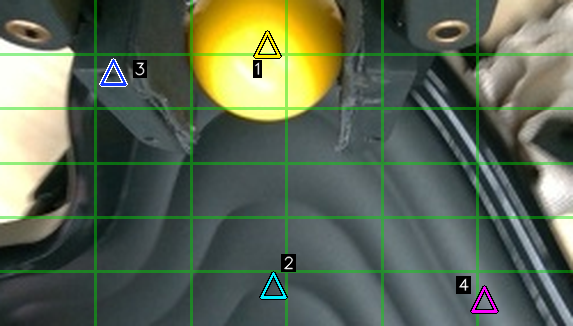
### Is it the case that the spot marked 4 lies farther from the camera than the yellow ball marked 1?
yep

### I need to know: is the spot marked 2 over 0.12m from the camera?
yep

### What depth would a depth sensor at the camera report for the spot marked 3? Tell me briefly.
Its depth is about 0.074m.

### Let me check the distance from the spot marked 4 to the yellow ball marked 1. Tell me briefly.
That's roughly 0.112m.

